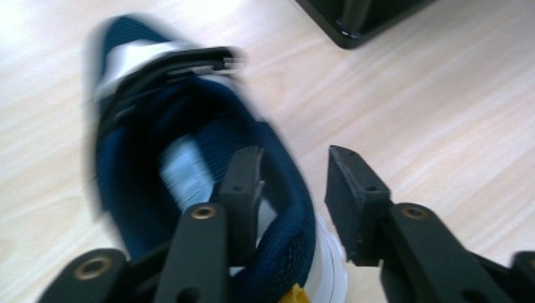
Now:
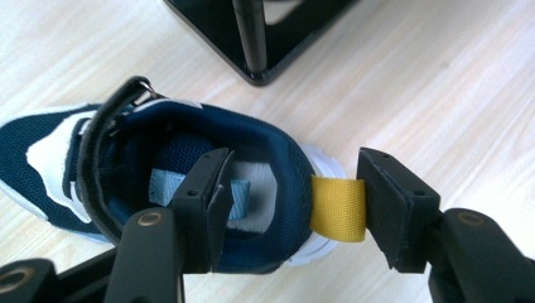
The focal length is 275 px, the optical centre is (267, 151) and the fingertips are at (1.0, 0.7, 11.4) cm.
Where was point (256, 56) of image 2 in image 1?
[354, 13]
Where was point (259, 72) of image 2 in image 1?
[351, 31]
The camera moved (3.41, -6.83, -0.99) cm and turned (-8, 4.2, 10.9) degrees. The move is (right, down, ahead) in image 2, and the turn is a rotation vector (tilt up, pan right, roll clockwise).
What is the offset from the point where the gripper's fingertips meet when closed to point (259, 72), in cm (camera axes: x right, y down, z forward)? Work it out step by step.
Match in image 1: (351, 31)
Lens distortion: small
Corrected for the turn = (351, 31) rotated by (8, -4.2, -10.9) degrees = (306, -28)
Disparity in y = -28 - 72 = -100 px
Pixels from centre = -28 - 151 = -179 px
Depth = (focal length · move down - pixels from centre · move ahead) / disparity = (275 · (-6.83) - (-179) · (-0.99)) / (-100) = (-1878.25 - 177.21) / (-100) = -2055.46 / (-100) = 20.6 cm
Right of the camera = (x - centre x) · depth / focal length = (259 - 267) · 20.6 / 275 = -0.6 cm
Down from the camera = (y - centre y) · depth / focal length = (72 - 151) · 20.6 / 275 = -5.9 cm
Offset = (right, down, depth) - fingertips = (-0.6, -5.9, 20.6) - (1.0, 0.7, 11.4) = (-1.6, -6.6, 9.2) cm
Would closing now pinch that exact spot? no
